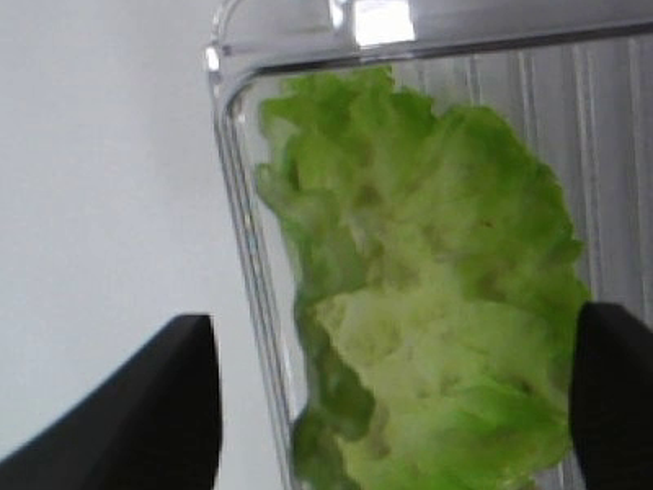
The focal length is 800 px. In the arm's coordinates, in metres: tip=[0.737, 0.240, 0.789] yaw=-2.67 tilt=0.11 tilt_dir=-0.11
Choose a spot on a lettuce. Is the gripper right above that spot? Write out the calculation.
Lettuce: pixel (433, 247)
Going straight down, the gripper lands at: (405, 249)
Error right in the picture ≈ 0.005 m
Error up in the picture ≈ 0.000 m
Picture right, in the arm's axes = (cos(yaw), sin(yaw)) = (cos(-2.67), sin(-2.67)) = (-0.891, -0.454)
Picture up, in the arm's axes = (-sin(yaw), cos(yaw)) = (0.454, -0.891)
Move = error right * picture right + error up * picture up = 0.005 * (-0.891, -0.454) + 0.000 * (0.454, -0.891) = (-0.004, -0.002) m
Target = tip + move = (0.737, 0.240) + (-0.004, -0.002) = (0.733, 0.238) m
Distance to move = sqrt((-0.004)^2 + (-0.002)^2) = 0.004 m
Lined up (within 0.02 m)? 0.004 < 0.02, so yes
